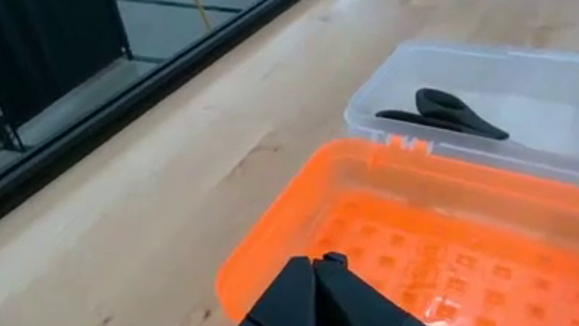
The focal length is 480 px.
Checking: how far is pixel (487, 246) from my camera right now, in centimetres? ~25cm
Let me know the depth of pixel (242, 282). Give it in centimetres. ~23cm
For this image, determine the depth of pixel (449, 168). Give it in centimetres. ~26cm
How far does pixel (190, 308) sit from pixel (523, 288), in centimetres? ~16cm
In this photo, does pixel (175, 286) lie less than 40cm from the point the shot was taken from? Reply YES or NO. YES
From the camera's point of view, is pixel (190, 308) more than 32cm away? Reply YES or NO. NO
